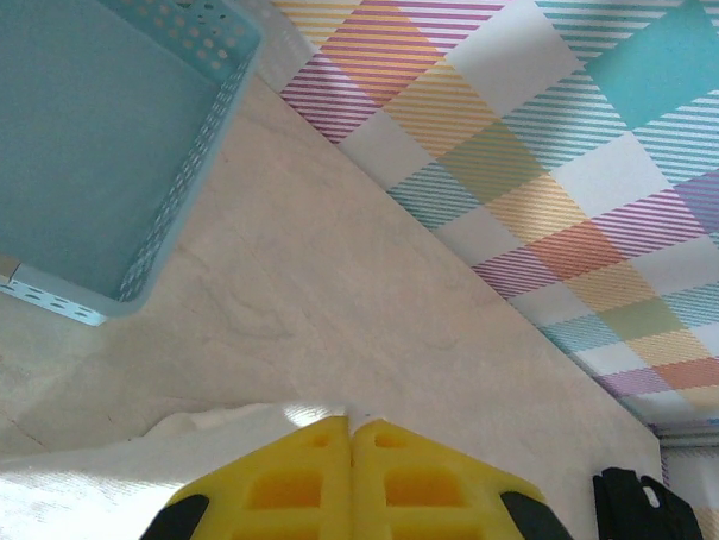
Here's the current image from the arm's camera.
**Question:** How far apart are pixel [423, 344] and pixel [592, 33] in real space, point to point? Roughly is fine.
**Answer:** 34 cm

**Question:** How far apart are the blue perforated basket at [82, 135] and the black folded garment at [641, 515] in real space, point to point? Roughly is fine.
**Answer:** 81 cm

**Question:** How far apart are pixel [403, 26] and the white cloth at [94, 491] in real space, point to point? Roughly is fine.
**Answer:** 44 cm

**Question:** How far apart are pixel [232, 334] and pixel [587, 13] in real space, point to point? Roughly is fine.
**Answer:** 39 cm

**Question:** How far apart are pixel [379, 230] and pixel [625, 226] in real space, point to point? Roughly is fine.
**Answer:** 28 cm

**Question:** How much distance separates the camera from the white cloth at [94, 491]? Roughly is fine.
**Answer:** 29 cm

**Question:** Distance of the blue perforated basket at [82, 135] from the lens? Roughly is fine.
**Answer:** 35 cm

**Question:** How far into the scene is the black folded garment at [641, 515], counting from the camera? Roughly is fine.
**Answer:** 65 cm

